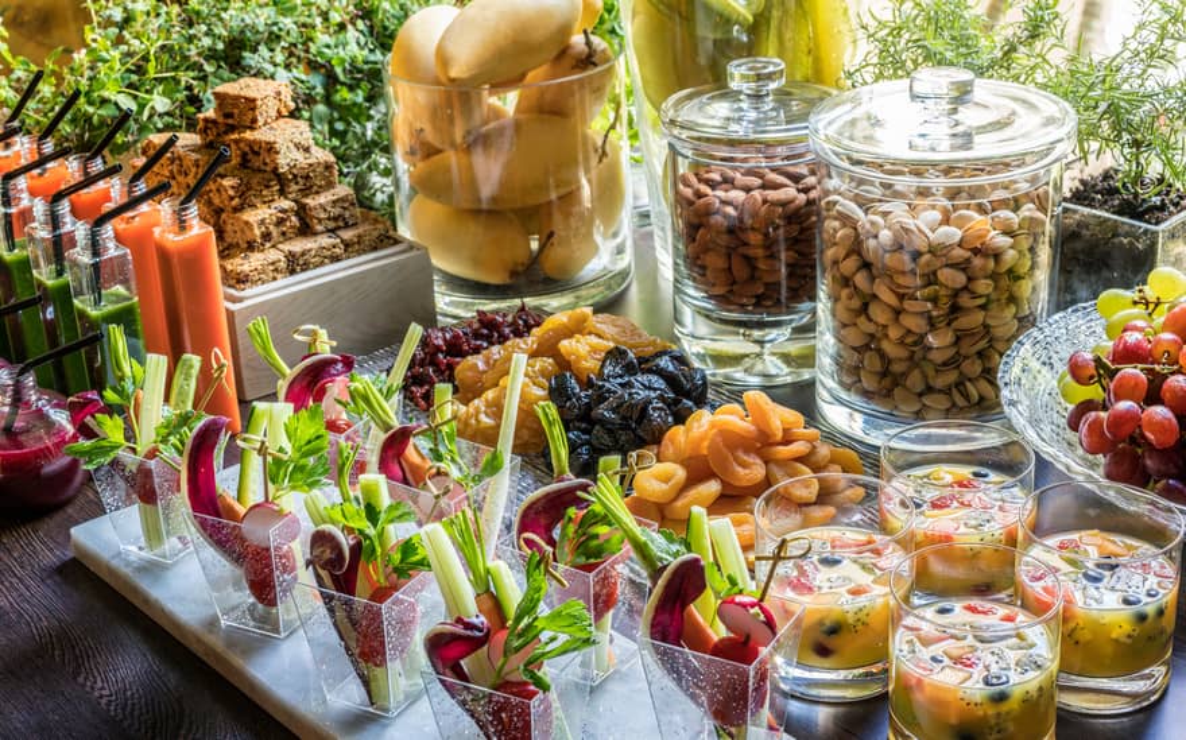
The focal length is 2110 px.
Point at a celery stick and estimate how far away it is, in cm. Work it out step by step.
Pixel: (506, 449)
Opposite edges: (487, 554), (519, 355)
Size in pixels = sqrt((519 - 487)**2 + (554 - 355)**2) = 202 px
True size ~ 10.1 cm
Depth = focal length * true size / size in pixels = 2110 * 10.1 / 202 = 105.5 cm
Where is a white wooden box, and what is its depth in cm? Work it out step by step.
Pixel: (333, 306)
Opposite edges: (233, 344), (430, 274)
Size in pixels = sqrt((430 - 233)**2 + (344 - 274)**2) = 209 px
True size ~ 13.9 cm
Depth = focal length * true size / size in pixels = 2110 * 13.9 / 209 = 140.3 cm
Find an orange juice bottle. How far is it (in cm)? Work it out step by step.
Pixel: (196, 298)
Opposite edges: (171, 198), (233, 430)
Size in pixels = sqrt((233 - 171)**2 + (430 - 198)**2) = 240 px
True size ~ 14.4 cm
Depth = focal length * true size / size in pixels = 2110 * 14.4 / 240 = 126.6 cm
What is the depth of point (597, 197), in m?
1.433
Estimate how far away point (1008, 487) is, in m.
1.036
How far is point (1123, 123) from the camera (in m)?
1.271
